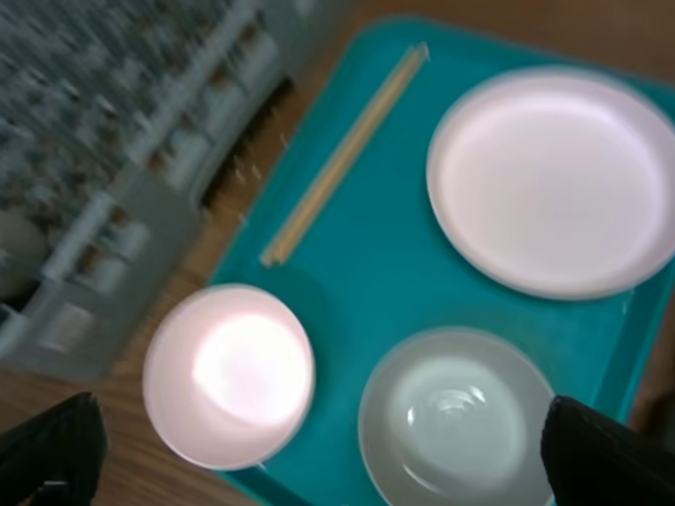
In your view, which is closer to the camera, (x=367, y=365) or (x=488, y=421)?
(x=488, y=421)

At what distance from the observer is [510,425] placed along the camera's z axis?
31.0cm

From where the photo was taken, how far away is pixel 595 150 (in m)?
0.363

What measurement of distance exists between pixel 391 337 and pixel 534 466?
0.122 m

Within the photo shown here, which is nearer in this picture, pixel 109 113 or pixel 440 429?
pixel 440 429

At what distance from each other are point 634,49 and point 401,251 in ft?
0.875

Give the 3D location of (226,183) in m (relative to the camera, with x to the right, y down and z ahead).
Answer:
(-0.102, -0.064, 0.418)

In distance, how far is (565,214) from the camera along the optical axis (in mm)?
352

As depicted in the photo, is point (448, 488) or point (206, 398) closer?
point (448, 488)

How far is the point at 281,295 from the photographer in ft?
1.223

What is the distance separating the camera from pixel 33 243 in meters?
0.372

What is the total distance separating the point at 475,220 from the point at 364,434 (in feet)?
0.583

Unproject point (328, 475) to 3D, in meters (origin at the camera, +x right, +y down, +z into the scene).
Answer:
(-0.006, 0.155, 0.323)

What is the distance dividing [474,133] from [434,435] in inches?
9.27

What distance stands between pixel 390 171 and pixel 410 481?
0.774 ft

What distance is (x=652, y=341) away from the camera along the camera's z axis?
30.9 centimetres

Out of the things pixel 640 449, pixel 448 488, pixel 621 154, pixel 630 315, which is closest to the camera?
pixel 640 449

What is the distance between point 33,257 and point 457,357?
13.47 inches

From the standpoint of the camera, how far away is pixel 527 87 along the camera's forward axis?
378mm

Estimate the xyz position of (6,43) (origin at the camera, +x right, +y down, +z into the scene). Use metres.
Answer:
(-0.364, -0.231, 0.490)

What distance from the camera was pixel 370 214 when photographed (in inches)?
15.11

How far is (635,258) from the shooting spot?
1.064 feet

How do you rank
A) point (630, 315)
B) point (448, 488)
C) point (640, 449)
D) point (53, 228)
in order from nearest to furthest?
point (640, 449) → point (448, 488) → point (630, 315) → point (53, 228)
